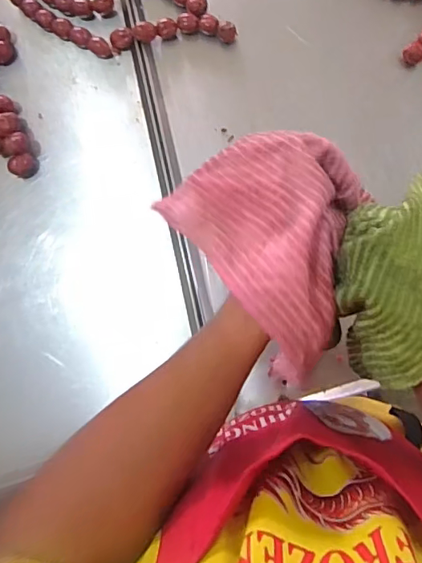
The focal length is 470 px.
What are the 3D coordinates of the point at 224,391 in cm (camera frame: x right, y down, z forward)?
(1.3, 8.4, 40.7)

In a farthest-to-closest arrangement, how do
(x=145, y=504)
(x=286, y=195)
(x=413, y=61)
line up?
(x=413, y=61), (x=145, y=504), (x=286, y=195)

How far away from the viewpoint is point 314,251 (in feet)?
1.09

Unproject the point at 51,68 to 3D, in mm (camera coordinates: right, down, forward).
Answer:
(-280, -377, 810)

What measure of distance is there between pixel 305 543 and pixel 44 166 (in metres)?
0.67

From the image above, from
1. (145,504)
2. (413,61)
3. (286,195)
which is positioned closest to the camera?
(286,195)

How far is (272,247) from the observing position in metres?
0.34

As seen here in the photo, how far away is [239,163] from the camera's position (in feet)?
1.17

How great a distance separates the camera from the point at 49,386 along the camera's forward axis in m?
0.74

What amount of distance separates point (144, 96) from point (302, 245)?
1.828ft

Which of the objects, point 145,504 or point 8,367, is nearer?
point 145,504

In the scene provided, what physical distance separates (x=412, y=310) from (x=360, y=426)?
0.569 ft

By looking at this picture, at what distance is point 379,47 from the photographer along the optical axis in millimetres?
777

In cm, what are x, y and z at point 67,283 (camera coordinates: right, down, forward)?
(-21.2, -0.5, 76.0)

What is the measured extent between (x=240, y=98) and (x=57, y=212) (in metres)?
0.36

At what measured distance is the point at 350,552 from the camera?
1.064 ft

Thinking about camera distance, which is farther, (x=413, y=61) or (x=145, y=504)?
(x=413, y=61)

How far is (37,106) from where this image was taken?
799mm

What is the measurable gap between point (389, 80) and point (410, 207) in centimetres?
56.6

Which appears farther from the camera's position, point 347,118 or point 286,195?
point 347,118

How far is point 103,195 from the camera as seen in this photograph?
2.547 ft

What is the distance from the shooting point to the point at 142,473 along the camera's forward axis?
40.7cm

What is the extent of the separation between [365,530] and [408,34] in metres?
0.80
